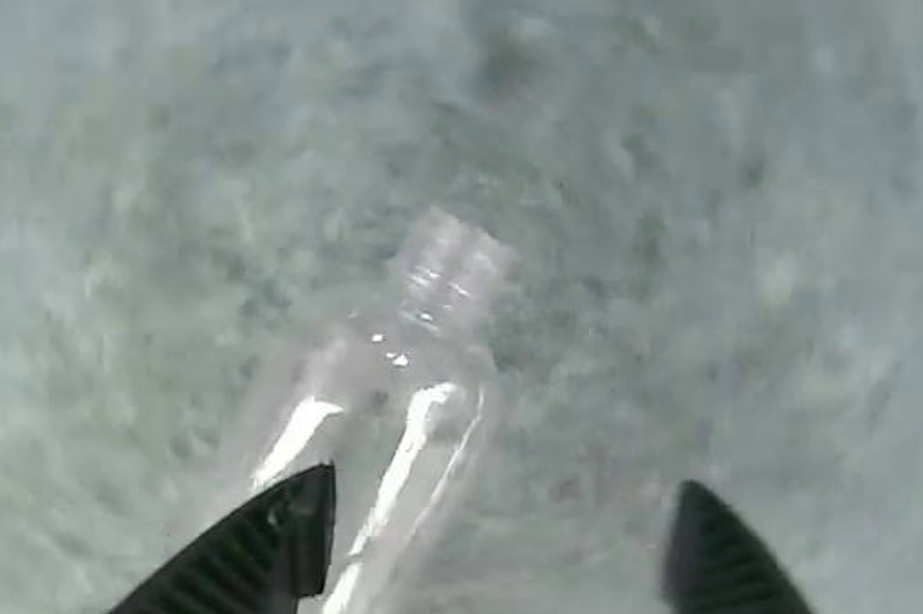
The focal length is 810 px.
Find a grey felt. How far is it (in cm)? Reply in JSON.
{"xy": [114, 145], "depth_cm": 15.0}
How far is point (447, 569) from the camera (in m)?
0.17
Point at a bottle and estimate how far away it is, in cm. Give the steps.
Location: (387, 400)
Opposite edges: (249, 402), (448, 512)
Apparent size = √((448 - 249)² + (512 - 402)²) = 227 px
Physical size ≈ 4.7 cm
Distance = focal length · physical size / apparent size = 810 · 4.7 / 227 = 16.8 cm
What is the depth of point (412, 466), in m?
0.17
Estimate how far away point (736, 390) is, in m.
0.16
